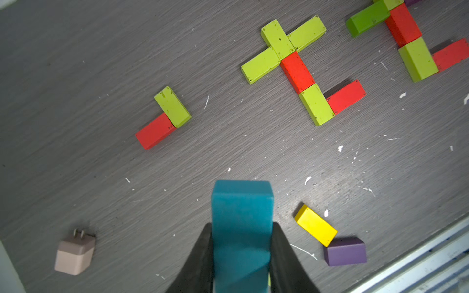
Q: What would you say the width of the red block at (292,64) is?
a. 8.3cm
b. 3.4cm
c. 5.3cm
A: b. 3.4cm
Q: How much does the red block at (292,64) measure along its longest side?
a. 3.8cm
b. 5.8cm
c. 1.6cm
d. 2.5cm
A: b. 5.8cm
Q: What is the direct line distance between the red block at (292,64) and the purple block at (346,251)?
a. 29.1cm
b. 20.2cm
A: a. 29.1cm
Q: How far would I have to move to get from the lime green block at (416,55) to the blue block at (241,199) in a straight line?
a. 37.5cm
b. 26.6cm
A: a. 37.5cm
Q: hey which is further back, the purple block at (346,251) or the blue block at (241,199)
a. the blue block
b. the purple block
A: b. the purple block
